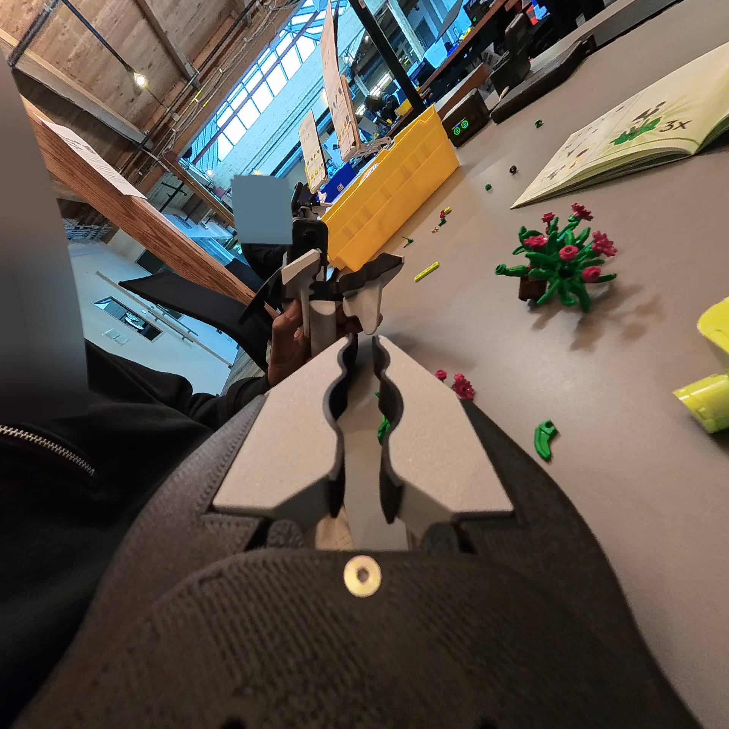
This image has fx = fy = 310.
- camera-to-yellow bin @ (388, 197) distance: 53.6 cm
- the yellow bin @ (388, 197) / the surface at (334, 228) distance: 10.8 cm
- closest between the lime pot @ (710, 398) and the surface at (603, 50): the lime pot @ (710, 398)
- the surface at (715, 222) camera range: 14.9 cm
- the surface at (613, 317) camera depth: 15.6 cm
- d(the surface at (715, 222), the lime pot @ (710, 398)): 11.4 cm
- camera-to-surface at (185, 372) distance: 432.7 cm
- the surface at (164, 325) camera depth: 472.3 cm
